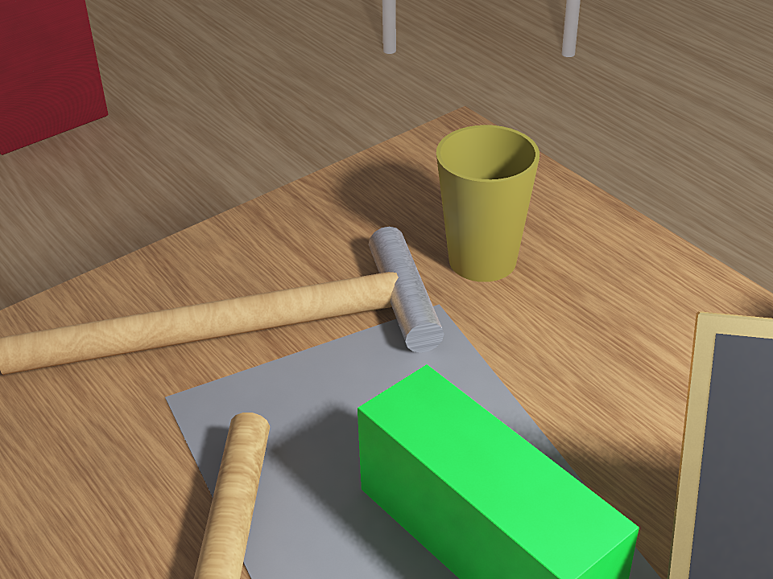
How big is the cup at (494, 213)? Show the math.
True size ≈ 11.1 cm
Edge pixels: (484, 125), (502, 277)
Apparent size = sqrt((502 - 484)^2 + (277 - 125)^2) = 153 px
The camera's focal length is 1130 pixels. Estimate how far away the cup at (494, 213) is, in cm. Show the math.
Depth = focal length * true size / apparent size = 1130 * 11.1 / 153 = 82.0 cm
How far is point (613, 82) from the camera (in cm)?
231.1
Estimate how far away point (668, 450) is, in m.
0.702
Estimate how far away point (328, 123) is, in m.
2.210
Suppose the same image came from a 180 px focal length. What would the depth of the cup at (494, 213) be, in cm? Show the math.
Depth = focal length * true size / apparent size = 180 * 11.1 / 153 = 13.1 cm
